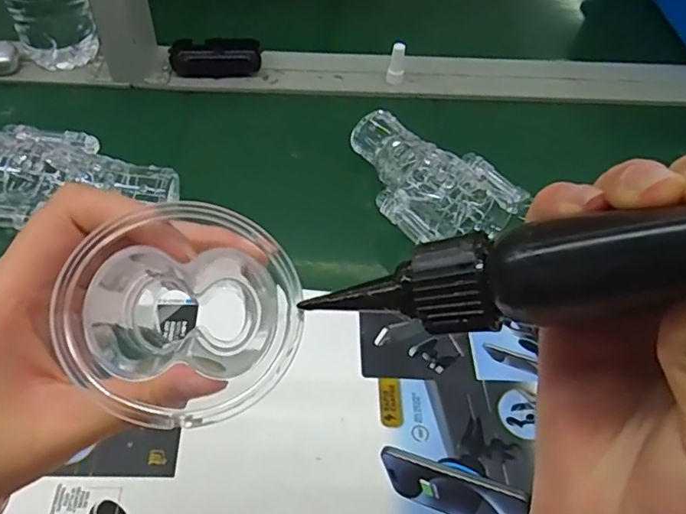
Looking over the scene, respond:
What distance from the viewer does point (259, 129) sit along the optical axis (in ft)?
2.110

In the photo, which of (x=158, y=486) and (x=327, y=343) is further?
(x=327, y=343)

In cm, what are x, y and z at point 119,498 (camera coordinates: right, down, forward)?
(-15.7, 16.9, 39.2)

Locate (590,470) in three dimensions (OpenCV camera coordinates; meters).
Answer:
(0.071, 0.062, 0.167)

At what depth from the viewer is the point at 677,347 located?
131mm

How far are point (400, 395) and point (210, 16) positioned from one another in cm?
75.2

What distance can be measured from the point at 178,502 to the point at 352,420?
0.139 metres

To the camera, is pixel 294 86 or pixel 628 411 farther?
pixel 294 86

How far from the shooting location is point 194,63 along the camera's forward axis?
2.310 feet

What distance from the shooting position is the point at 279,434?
16.51 inches

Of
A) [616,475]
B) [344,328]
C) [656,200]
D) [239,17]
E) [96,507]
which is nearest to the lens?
[656,200]

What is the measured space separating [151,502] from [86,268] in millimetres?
284

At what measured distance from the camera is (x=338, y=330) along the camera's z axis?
0.483 m

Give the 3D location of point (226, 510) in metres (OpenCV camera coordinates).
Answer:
(-0.080, 0.174, 0.387)

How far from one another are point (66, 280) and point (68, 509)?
0.972 ft

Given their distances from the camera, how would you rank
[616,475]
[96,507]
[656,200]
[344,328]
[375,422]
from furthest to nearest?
1. [344,328]
2. [375,422]
3. [96,507]
4. [616,475]
5. [656,200]

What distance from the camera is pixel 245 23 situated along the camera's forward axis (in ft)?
3.125

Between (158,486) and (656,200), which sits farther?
(158,486)

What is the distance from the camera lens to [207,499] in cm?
38.9

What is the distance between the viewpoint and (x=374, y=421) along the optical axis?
17.37 inches

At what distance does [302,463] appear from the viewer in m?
0.413

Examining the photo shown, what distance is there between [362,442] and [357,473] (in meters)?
0.024

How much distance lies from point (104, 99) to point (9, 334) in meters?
0.579
